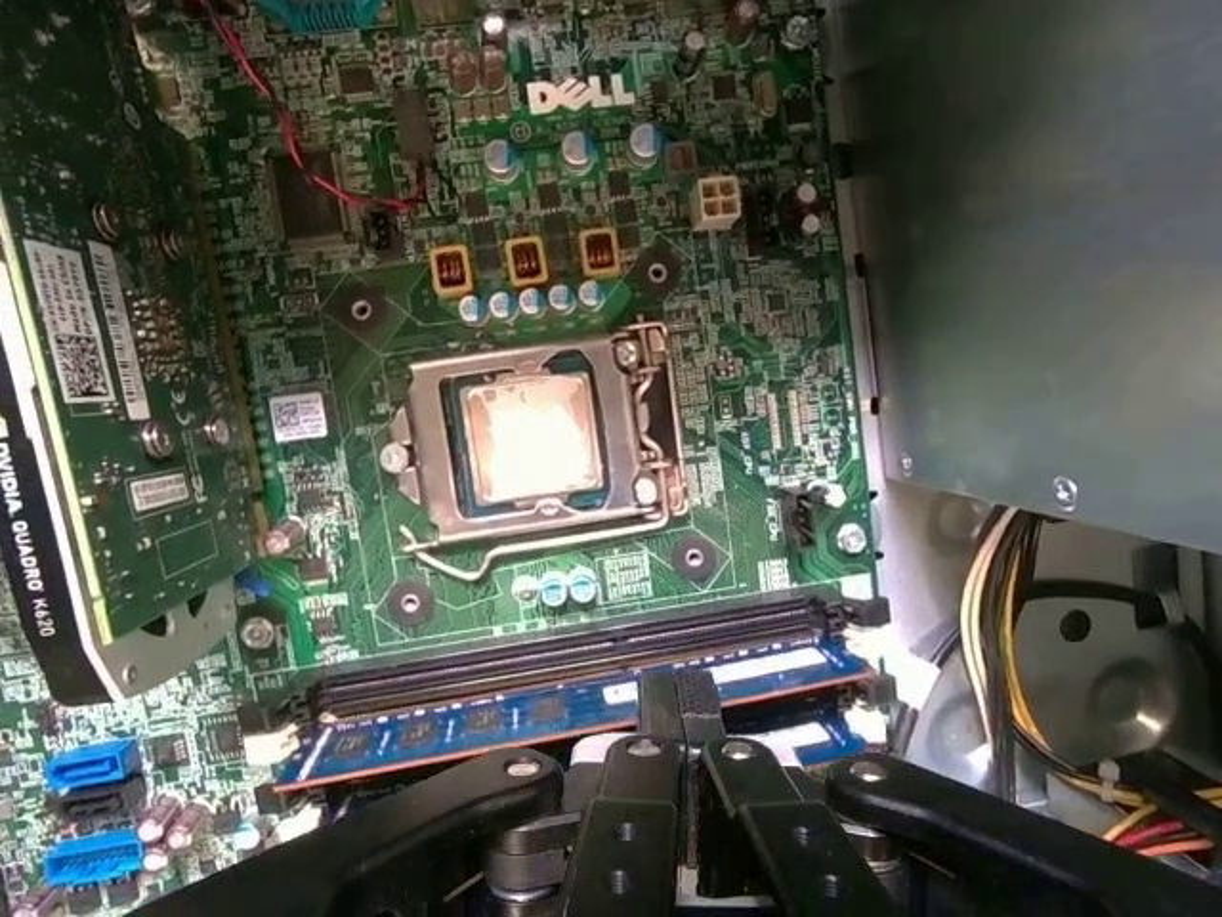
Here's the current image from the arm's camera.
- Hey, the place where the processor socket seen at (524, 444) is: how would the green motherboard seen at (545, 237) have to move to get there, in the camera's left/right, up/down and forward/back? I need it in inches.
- 0.2 in to the left, 2.0 in down, 0.0 in forward
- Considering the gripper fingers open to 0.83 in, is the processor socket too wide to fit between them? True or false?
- true
